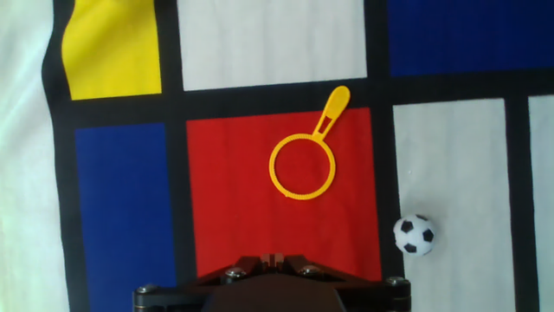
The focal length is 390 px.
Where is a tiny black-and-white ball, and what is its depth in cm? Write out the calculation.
Location: (414, 229)
Edge pixels: (414, 215), (414, 255)
Span in the image = 255 − 215 = 40 px
Physical span ≈ 3.4 cm
Depth = focal length × physical span ÷ span in the image = 390 × 3.4 ÷ 40 = 33.1 cm
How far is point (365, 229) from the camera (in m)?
0.357
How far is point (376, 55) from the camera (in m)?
0.352
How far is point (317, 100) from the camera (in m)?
0.355
